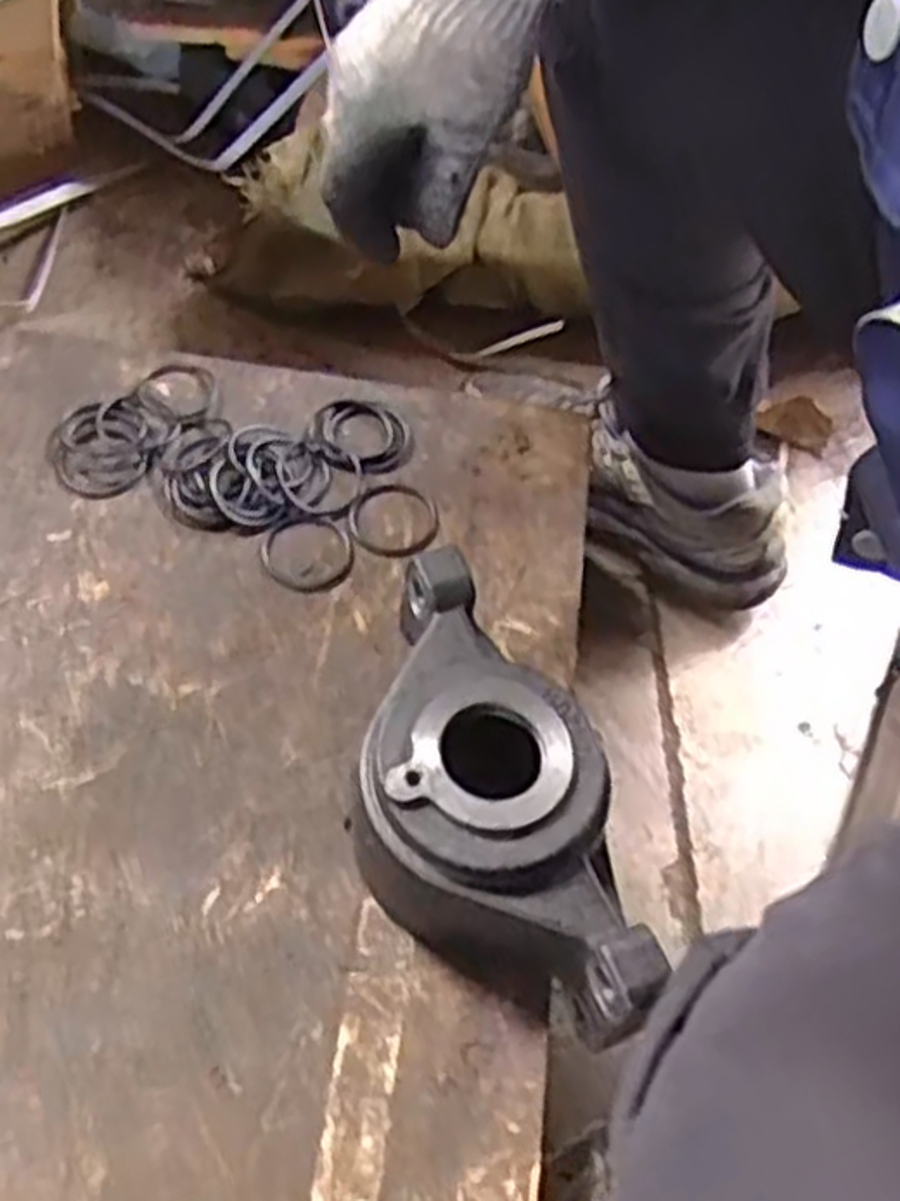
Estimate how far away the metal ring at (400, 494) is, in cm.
69.4
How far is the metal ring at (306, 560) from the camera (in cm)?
67.7
